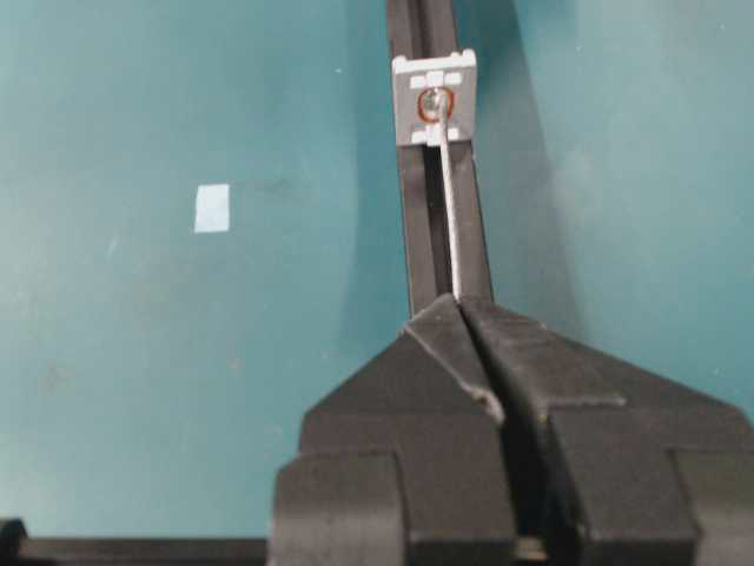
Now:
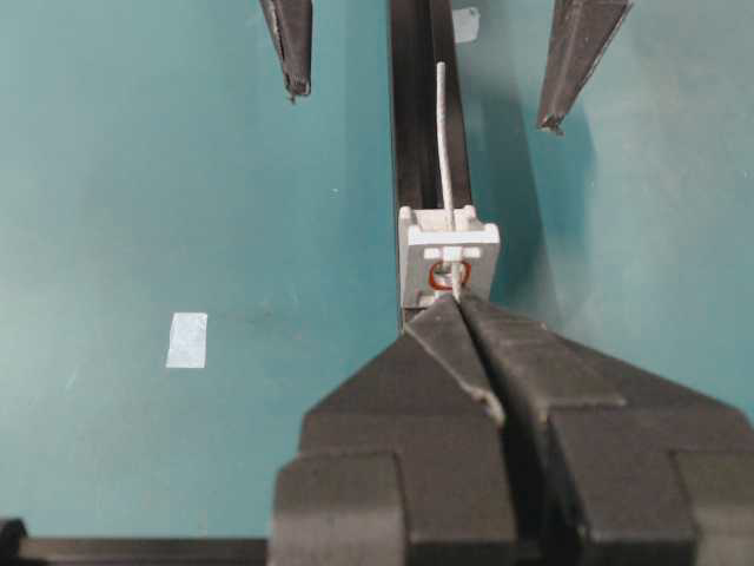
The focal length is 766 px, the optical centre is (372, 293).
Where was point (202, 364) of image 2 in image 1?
[229, 228]
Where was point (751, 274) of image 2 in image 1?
[730, 113]
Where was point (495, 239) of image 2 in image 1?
[472, 62]
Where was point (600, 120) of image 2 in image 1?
out of view
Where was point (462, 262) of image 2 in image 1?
[445, 88]
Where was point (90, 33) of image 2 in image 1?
out of view
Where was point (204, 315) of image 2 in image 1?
[225, 185]
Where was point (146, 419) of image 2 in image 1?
[181, 275]
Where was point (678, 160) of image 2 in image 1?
[660, 19]
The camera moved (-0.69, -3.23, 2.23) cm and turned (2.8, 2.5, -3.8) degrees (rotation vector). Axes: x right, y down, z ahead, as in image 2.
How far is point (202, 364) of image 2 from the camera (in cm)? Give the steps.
In image 1: (229, 228)
Lens distortion: small
Corrected for the turn = (229, 228) rotated by (-2.8, -2.5, 3.8) degrees = (198, 255)
Parallax in y = 255 - 364 = -109 px
Pixels from centre = 255 - 293 = -38 px
Depth = (focal length * move down - pixels from centre * move ahead) / parallax = (766 * (-3.23) - (-38) * 2.23) / (-109) = (-2474.18 - (-84.74)) / (-109) = -2389.44 / (-109) = 21.9 cm
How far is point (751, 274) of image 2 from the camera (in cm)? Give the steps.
In image 1: (730, 113)
Lens distortion: small
Corrected for the turn = (730, 113) rotated by (-2.8, -2.5, 3.8) degrees = (696, 177)
Parallax in y = 177 - 274 = -97 px
Pixels from centre = 177 - 293 = -116 px
Depth = (focal length * move down - pixels from centre * move ahead) / parallax = (766 * (-3.23) - (-116) * 2.23) / (-97) = (-2474.18 - (-258.68)) / (-97) = -2215.5 / (-97) = 22.8 cm
